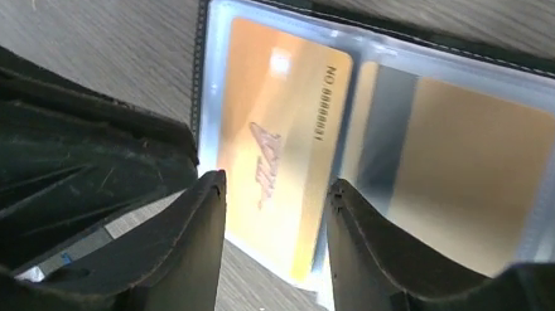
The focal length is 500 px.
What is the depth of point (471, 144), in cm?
13.0
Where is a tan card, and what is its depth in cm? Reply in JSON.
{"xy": [285, 79], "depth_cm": 16.7}
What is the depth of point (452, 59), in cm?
13.0
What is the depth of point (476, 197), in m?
0.132
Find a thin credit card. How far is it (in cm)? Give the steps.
Pixel: (448, 158)
Edges: (345, 142), (535, 198)
Size in pixels = √((535 - 345)² + (198 - 142)²) = 198 px
Actual size ≈ 5.5 cm
Distance from the camera = focal length · actual size / size in pixels = 500 · 5.5 / 198 = 13.9 cm
